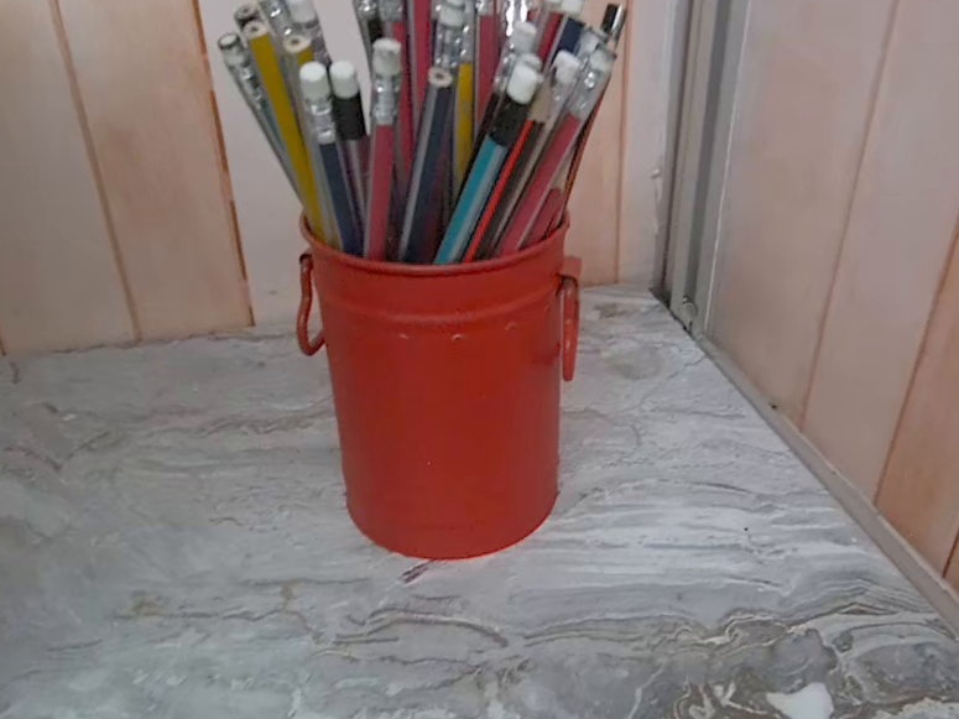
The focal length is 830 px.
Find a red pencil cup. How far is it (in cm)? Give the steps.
Position in the image: (454, 340)
Edges: (435, 266), (454, 558)
Size in pixels = sqrt((454 - 435)^2 + (558 - 266)^2) = 293 px
Real size ≈ 10.9 cm
Depth = focal length * real size / size in pixels = 830 * 10.9 / 293 = 30.9 cm
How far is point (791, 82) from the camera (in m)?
0.47
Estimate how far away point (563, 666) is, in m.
0.29
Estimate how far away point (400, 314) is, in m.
0.28
